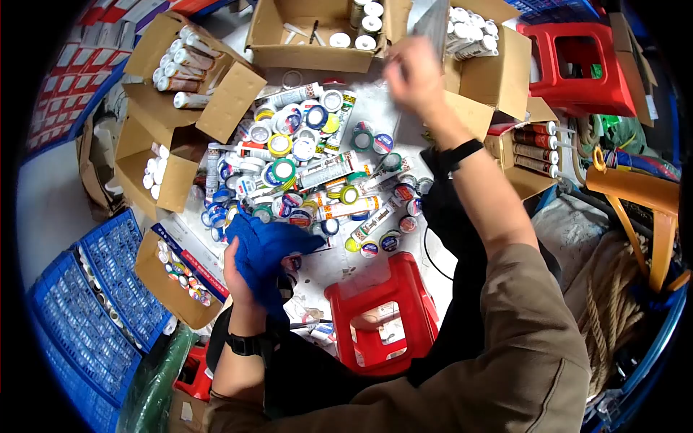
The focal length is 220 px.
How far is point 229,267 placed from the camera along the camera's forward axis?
28.2 centimetres

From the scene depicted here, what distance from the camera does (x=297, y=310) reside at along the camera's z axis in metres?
0.952

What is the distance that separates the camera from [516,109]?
442 millimetres

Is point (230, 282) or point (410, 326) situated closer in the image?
point (230, 282)

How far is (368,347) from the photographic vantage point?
0.945 meters

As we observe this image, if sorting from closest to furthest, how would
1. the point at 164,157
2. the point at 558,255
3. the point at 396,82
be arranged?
the point at 396,82 → the point at 164,157 → the point at 558,255

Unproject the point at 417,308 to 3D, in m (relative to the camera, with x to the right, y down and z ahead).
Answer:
(0.192, 0.309, 0.662)

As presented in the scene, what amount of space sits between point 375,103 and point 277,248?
0.552 meters

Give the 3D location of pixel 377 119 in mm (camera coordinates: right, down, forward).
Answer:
(60, -301, 668)

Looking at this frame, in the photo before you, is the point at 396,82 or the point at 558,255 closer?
the point at 396,82

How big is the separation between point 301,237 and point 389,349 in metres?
0.913

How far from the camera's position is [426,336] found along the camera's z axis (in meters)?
0.571

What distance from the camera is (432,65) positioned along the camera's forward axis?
9.71 inches

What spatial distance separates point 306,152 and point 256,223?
0.354 metres

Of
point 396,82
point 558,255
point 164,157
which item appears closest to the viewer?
point 396,82

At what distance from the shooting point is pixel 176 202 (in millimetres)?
510

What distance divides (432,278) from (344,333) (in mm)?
500

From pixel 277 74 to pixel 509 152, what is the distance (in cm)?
90.8

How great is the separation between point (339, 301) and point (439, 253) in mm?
469

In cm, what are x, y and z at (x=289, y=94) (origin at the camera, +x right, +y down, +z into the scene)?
(-19.3, -33.6, 54.4)

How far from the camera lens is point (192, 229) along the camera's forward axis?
766 millimetres

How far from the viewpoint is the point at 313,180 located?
645 millimetres
